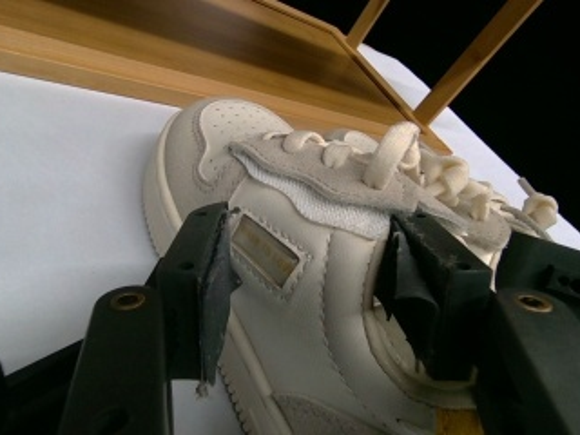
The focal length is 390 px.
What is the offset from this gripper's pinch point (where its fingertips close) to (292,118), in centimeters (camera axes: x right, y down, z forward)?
(-0.3, -7.0, 13.7)

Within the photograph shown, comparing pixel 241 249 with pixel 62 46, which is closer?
pixel 241 249

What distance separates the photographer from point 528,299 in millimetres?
70

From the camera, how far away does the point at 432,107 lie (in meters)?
0.371

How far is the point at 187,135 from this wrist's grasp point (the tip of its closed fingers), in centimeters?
6.3

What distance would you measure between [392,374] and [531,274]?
8.8 centimetres

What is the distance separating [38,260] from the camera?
11.3 centimetres

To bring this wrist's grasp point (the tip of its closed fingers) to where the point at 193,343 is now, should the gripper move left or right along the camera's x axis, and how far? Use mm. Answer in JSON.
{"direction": "left", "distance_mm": 23}

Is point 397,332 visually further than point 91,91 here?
No

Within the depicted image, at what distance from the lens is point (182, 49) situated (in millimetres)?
242

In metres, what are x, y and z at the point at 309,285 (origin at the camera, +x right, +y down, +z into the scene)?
(0.004, 0.016, 0.093)

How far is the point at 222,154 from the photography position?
5.17 inches

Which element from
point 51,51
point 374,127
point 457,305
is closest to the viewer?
point 457,305

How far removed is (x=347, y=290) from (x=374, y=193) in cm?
2.8

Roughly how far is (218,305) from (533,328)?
0.186ft

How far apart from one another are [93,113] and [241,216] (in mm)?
106

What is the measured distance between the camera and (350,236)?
96 millimetres

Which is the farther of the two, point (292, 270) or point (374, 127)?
point (374, 127)

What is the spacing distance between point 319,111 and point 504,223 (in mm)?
160

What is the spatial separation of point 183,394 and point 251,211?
0.053 metres

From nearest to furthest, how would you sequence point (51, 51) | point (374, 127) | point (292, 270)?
point (292, 270) → point (51, 51) → point (374, 127)

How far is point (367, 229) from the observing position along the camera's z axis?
0.098 m

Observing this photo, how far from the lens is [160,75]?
20.0 cm

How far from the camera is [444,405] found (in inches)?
3.08

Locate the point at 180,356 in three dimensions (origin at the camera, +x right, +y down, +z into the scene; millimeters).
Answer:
(-21, 26, 73)

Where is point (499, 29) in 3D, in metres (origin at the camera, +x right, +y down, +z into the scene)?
(0.172, -0.154, 0.328)

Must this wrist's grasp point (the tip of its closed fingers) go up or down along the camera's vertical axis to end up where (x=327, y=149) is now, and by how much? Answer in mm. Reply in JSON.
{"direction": "up", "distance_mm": 28}
